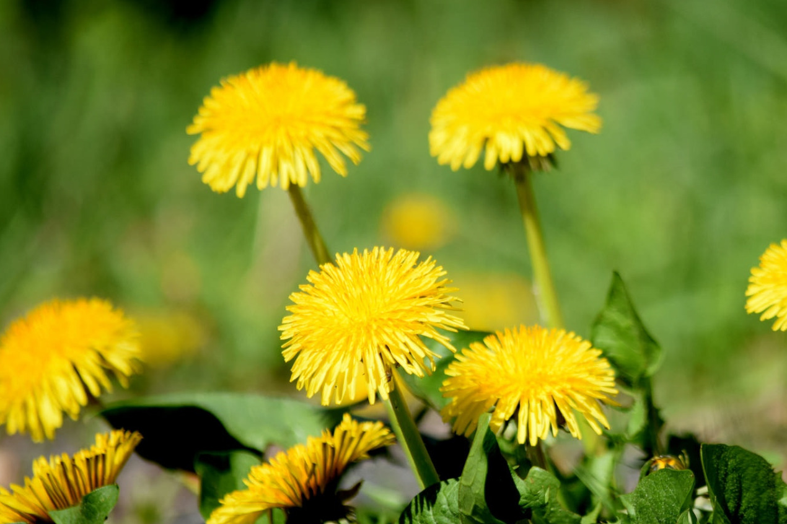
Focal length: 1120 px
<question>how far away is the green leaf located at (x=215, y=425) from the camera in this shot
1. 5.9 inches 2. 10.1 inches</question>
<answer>2</answer>
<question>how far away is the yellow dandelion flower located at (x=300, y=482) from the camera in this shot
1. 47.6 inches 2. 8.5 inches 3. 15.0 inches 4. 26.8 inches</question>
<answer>2</answer>
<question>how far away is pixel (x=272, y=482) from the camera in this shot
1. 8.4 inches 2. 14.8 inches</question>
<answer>1</answer>
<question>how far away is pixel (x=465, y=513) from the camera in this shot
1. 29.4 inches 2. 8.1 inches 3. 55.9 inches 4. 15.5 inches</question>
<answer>2</answer>
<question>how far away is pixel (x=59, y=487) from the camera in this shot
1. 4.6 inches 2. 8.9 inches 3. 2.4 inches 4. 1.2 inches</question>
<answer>2</answer>
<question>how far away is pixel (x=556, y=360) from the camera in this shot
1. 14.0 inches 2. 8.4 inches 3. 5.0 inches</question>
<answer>2</answer>
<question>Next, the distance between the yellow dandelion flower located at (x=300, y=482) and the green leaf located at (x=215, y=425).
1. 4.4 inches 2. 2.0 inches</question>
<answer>2</answer>
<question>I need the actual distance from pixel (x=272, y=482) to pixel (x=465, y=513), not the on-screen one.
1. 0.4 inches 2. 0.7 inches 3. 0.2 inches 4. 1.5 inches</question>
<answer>4</answer>
